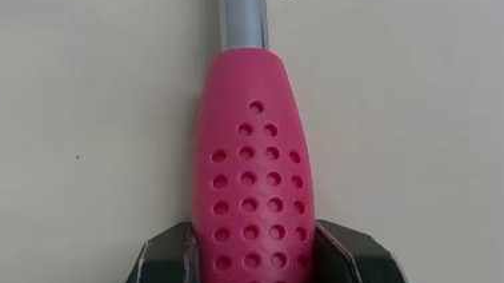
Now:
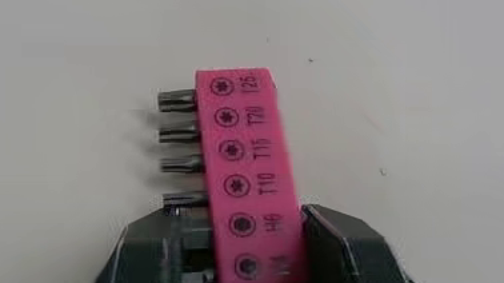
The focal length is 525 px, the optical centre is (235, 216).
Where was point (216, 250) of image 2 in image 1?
moved
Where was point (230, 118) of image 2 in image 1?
moved
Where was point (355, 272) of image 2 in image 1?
on the gripper
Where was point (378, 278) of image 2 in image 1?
on the gripper
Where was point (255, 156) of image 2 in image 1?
moved
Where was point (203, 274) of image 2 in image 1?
moved
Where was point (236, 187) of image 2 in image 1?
moved
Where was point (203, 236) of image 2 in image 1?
moved
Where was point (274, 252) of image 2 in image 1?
moved
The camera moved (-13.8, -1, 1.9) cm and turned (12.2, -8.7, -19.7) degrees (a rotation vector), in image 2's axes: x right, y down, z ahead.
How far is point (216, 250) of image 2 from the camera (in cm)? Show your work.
In image 1: it moved, so can't triangulate
Estimated depth ≈ 8.9 cm
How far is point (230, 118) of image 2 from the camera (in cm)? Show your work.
In image 1: it moved, so can't triangulate
Estimated depth ≈ 10.0 cm
